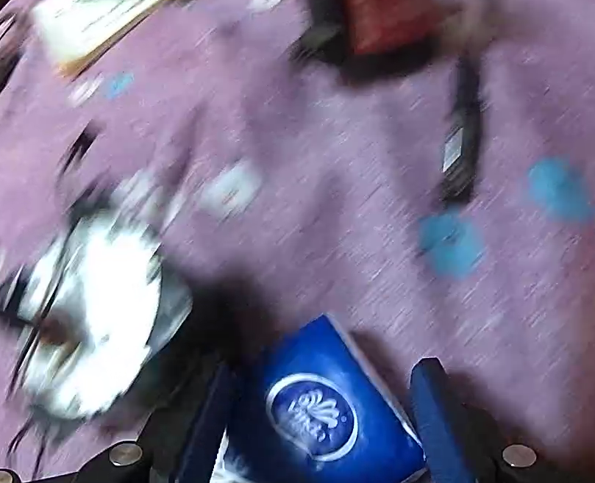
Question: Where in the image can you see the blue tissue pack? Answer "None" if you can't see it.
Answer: (331,414)

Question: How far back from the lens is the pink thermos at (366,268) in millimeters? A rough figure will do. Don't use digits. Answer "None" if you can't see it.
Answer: None

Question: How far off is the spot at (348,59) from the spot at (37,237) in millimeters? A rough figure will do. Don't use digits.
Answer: one hundred seventy-four millimetres

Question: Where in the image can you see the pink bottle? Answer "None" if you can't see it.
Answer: None

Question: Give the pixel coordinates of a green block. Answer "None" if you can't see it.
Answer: None

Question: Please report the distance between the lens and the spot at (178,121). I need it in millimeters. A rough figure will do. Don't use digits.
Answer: two hundred two millimetres

